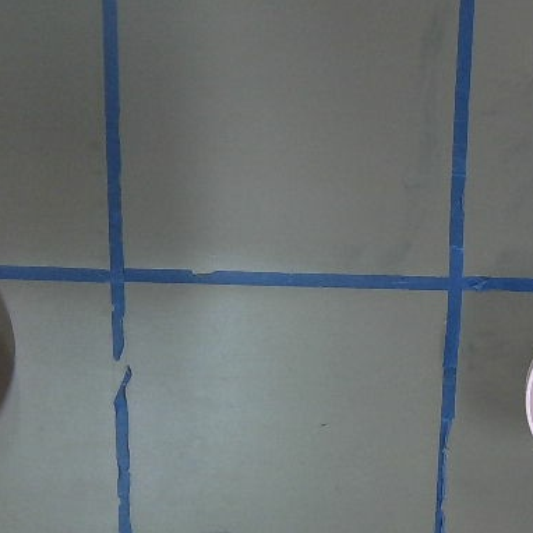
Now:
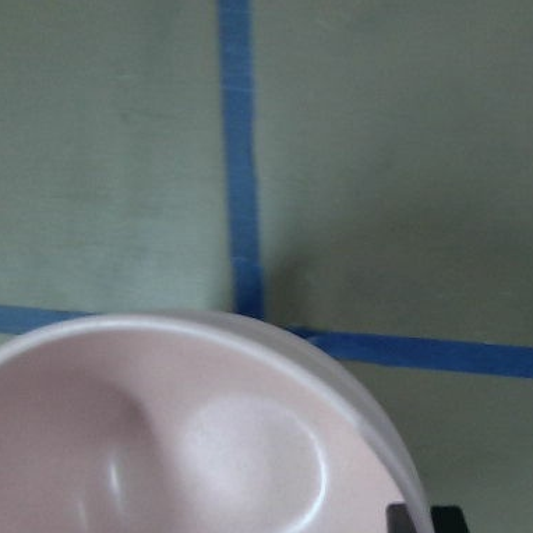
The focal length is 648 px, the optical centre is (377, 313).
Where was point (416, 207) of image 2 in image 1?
[529, 223]
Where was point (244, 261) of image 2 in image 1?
[453, 249]
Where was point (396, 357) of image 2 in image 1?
[519, 289]
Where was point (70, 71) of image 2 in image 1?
[379, 168]
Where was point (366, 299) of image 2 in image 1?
[506, 263]
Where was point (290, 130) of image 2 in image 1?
[476, 192]
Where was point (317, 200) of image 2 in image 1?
[487, 221]
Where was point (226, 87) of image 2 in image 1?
[450, 175]
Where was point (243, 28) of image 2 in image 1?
[458, 152]
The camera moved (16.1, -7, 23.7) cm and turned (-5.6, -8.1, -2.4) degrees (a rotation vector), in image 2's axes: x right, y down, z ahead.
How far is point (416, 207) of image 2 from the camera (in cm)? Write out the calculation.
Same point in image 1: (529, 223)
Lens distortion: small
With the camera's turn undone = (529, 223) rotated by (5.6, 8.1, 2.4) degrees = (639, 160)
Parallax in x = 639 - 416 = 223 px
Pixels from centre = 639 - 377 = 262 px
Depth = (focal length · move right - pixels from centre · move ahead) / parallax = (648 · 16.1 - 262 · 23.7) / 223 = (10432.8 - 6209.4) / 223 = 4223.4 / 223 = 18.9 cm
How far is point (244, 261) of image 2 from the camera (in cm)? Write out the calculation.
Same point in image 1: (453, 249)
Lens distortion: small
With the camera's turn undone = (453, 249) rotated by (5.6, 8.1, 2.4) degrees = (554, 187)
Parallax in x = 554 - 244 = 310 px
Pixels from centre = 554 - 377 = 177 px
Depth = (focal length · move right - pixels from centre · move ahead) / parallax = (648 · 16.1 - 177 · 23.7) / 310 = (10432.8 - 4194.9) / 310 = 6237.9 / 310 = 20.1 cm
